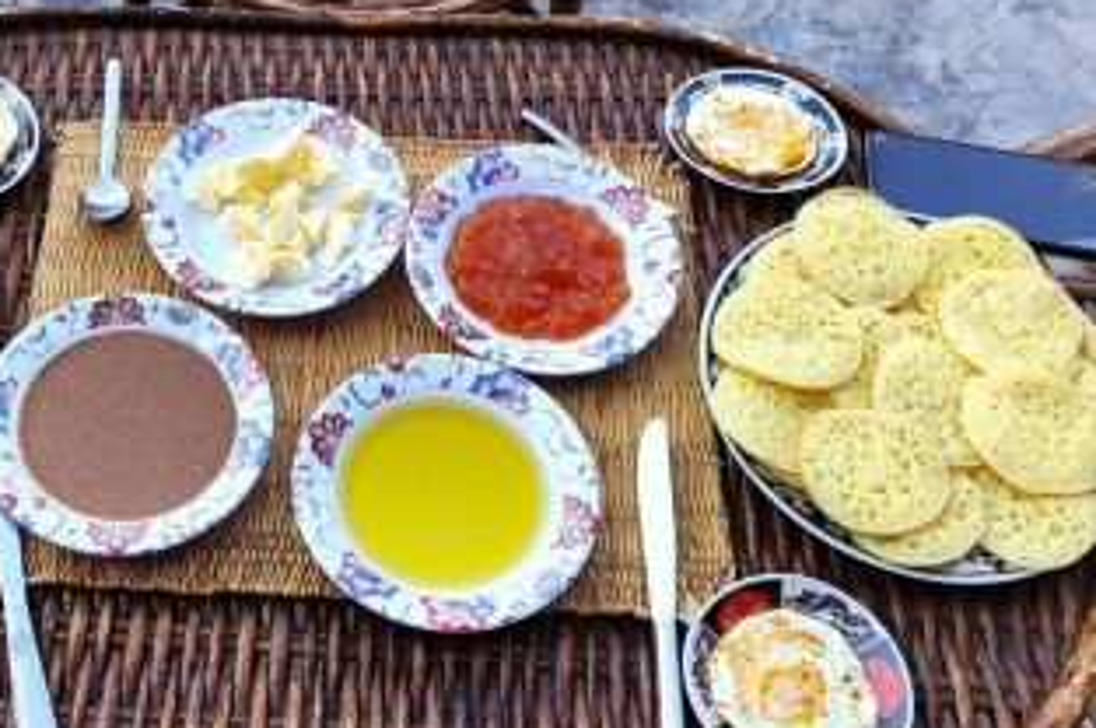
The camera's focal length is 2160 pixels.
the bowl of tomato sauce real width (inches): 6.0
direct distance the knife @ (663, 614)–the woven placemat @ (372, 341) (inches): 8.8
real length of the woven placemat (inches): 14.9
